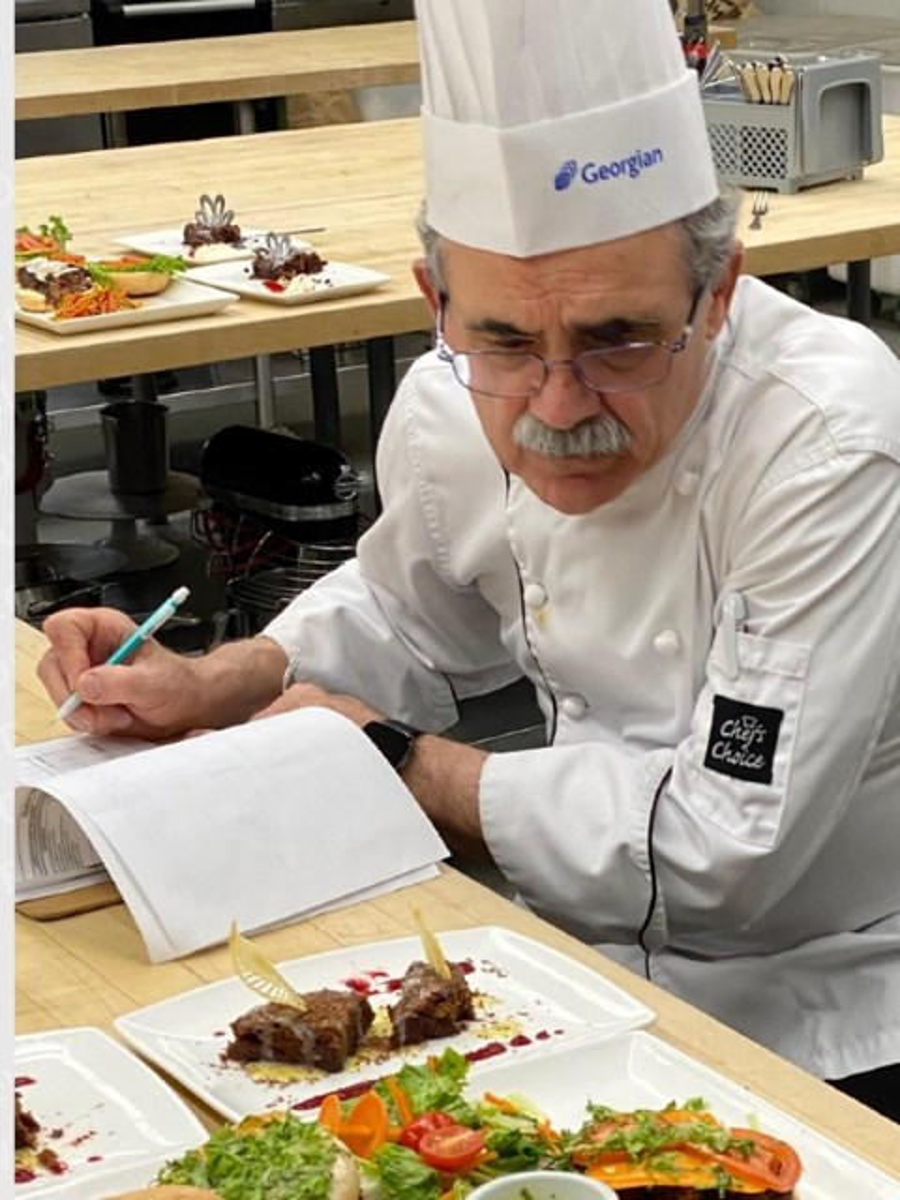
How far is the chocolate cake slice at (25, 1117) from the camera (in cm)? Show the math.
Opposite edges: (20, 1092), (21, 1149)
Actual size ≈ 3.5 cm
Apparent size = √((21 - 20)² + (1149 - 1092)²) = 57 px
Focal length ≈ 2320 px
Distance from the camera = focal length × actual size / apparent size = 2320 × 3.5 / 57 = 142.5 cm
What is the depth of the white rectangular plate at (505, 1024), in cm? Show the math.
Opposite edges: (115, 1028), (653, 1014)
Actual size ≈ 37.1 cm
Apparent size = √((653 - 115)² + (1028 - 1014)²) = 538 px
Distance from the camera = focal length × actual size / apparent size = 2320 × 37.1 / 538 = 160.0 cm
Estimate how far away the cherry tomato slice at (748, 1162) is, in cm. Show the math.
Opposite edges: (707, 1160), (801, 1160)
Actual size ≈ 5.4 cm
Apparent size = 801 - 707 = 94 px
Distance from the camera = focal length × actual size / apparent size = 2320 × 5.4 / 94 = 133.3 cm
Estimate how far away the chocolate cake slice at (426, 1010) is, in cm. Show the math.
Opposite edges: (422, 961), (422, 1044)
Actual size ≈ 5.6 cm
Apparent size = 1044 - 961 = 83 px
Distance from the camera = focal length × actual size / apparent size = 2320 × 5.6 / 83 = 156.5 cm
